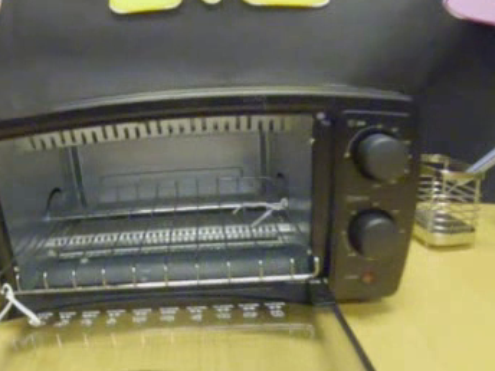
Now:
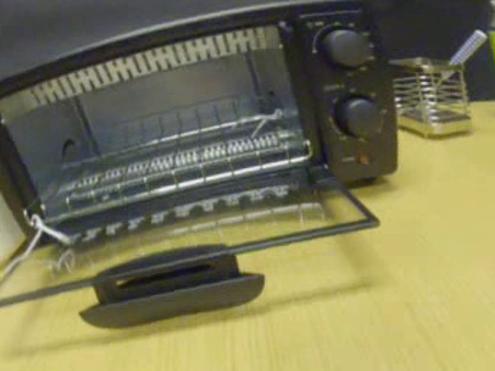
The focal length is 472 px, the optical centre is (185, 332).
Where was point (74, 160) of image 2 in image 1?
[58, 214]
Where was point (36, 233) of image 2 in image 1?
[5, 304]
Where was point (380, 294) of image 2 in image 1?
out of view
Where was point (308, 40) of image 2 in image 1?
[343, 141]
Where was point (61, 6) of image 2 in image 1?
[79, 29]
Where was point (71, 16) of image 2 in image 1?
[87, 42]
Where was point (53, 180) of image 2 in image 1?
[32, 233]
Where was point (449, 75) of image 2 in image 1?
[465, 182]
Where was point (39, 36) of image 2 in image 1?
[51, 59]
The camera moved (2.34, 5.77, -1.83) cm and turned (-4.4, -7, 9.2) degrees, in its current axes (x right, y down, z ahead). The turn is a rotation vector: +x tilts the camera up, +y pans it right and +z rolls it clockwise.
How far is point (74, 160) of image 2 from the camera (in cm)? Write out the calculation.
In image 1: (58, 214)
Lens distortion: too large to triangulate
Estimated depth ≈ 47.2 cm
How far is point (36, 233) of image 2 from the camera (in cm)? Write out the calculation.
In image 1: (5, 304)
Lens distortion: too large to triangulate
Estimated depth ≈ 38.1 cm
